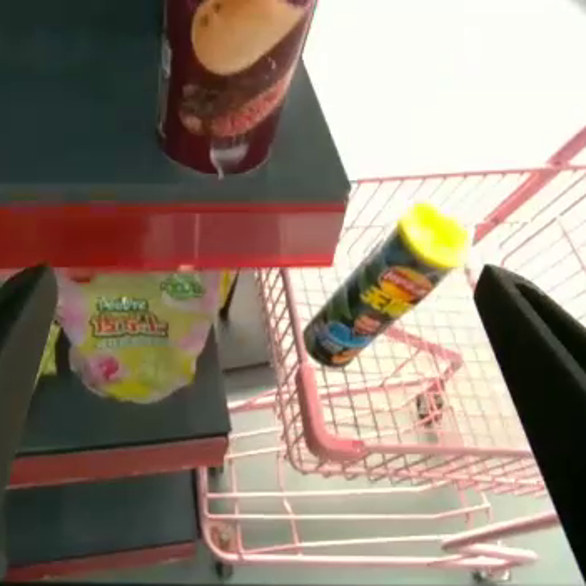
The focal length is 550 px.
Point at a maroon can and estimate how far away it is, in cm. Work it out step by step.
Position in the image: (227, 75)
Edges: (165, 84), (287, 88)
Span in pixels = √((287 - 165)² + (88 - 84)²) = 122 px
Actual span ≈ 5.7 cm
Depth = focal length · actual span / span in pixels = 550 · 5.7 / 122 = 25.7 cm
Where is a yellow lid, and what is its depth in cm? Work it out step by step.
Position in the image: (434, 236)
Edges: (403, 219), (465, 257)
Span in pixels = √((465 - 403)² + (257 - 219)²) = 73 px
Actual span ≈ 6.2 cm
Depth = focal length · actual span / span in pixels = 550 · 6.2 / 73 = 46.7 cm
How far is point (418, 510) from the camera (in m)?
1.168
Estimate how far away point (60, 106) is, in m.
0.307
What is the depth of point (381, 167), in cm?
179.9
